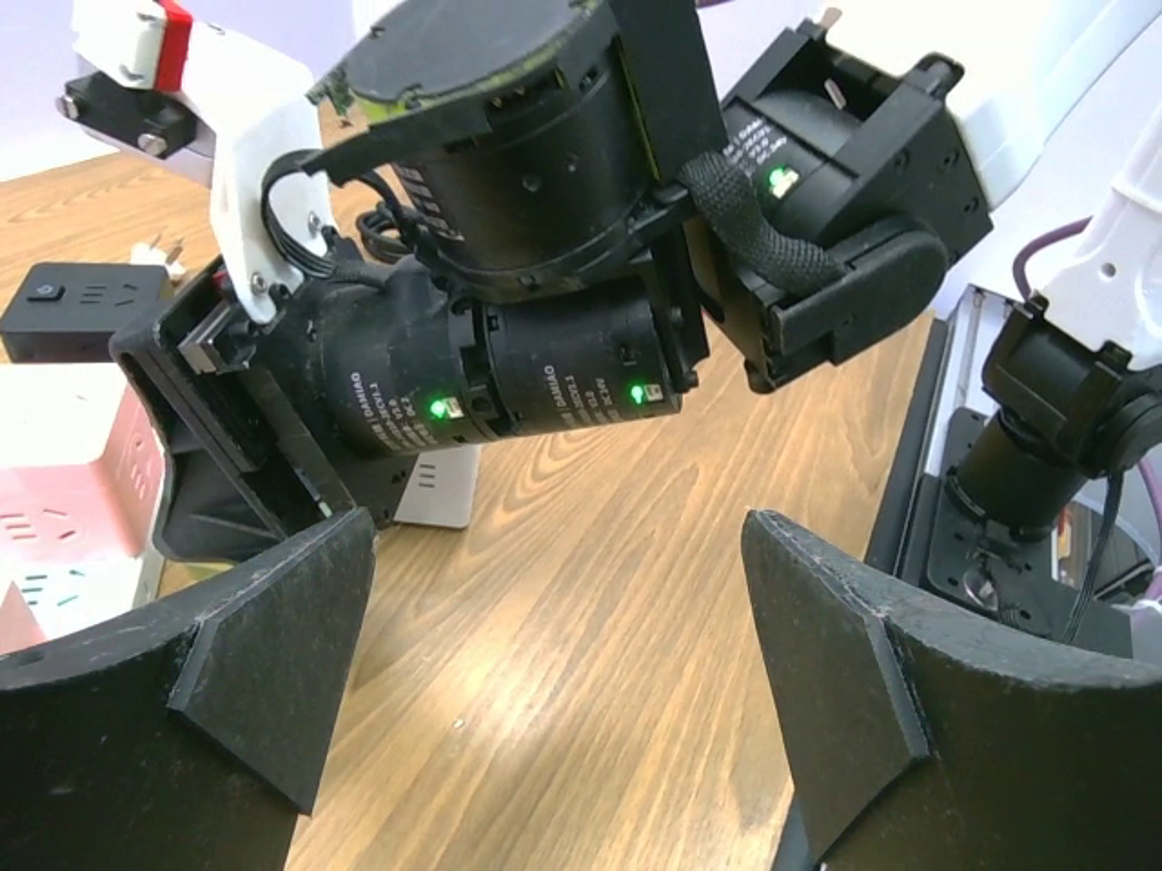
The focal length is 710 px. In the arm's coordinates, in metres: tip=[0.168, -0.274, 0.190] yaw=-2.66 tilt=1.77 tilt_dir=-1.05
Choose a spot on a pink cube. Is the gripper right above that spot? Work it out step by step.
Pink cube: at (78, 443)
Spot straight below the gripper: (500, 861)
Error right in the image: about -0.175 m
Error up in the image: about 0.098 m
Image right, in the arm's axes = (cos(yaw), sin(yaw)) = (cos(-2.66), sin(-2.66)) = (-0.886, -0.463)
Image up, in the arm's axes = (-sin(yaw), cos(yaw)) = (0.463, -0.886)
Move = error right * image right + error up * image up = -0.175 * (-0.886, -0.463) + 0.098 * (0.463, -0.886) = (0.200, -0.006) m
Goal = tip + move = (0.168, -0.274) + (0.200, -0.006) = (0.368, -0.280) m
Distance to move = sqrt(0.200^2 + (-0.006)^2) = 0.200 m
Lined up (within 0.02 m)? 0.200 >= 0.02, so no
